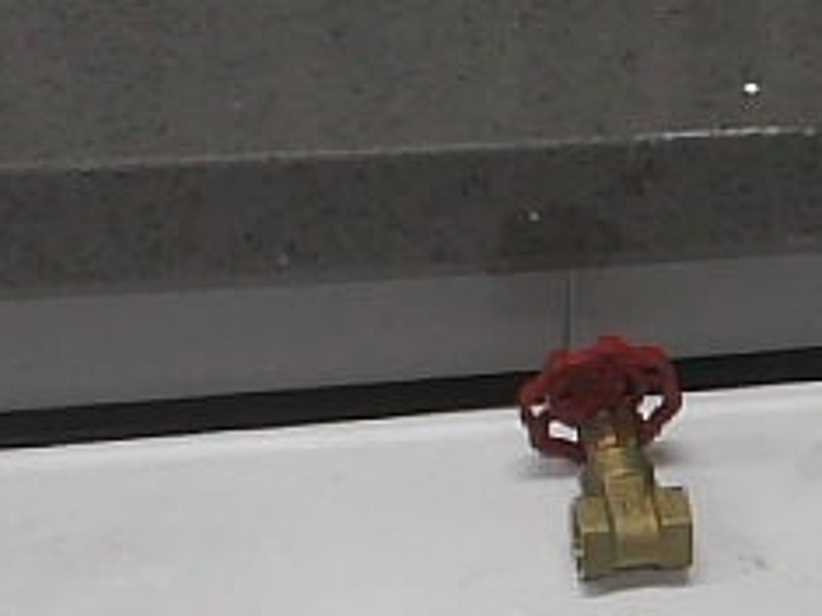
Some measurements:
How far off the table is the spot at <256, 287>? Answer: approximately 48 mm
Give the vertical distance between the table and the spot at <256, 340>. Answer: approximately 27 mm
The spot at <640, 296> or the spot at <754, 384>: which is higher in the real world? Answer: the spot at <640, 296>
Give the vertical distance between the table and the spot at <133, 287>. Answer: approximately 52 mm
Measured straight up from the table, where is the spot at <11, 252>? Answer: approximately 69 mm
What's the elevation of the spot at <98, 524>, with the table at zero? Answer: approximately 0 mm
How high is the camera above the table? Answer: approximately 321 mm
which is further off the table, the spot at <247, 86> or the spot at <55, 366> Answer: the spot at <247, 86>
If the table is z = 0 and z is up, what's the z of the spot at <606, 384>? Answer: approximately 36 mm
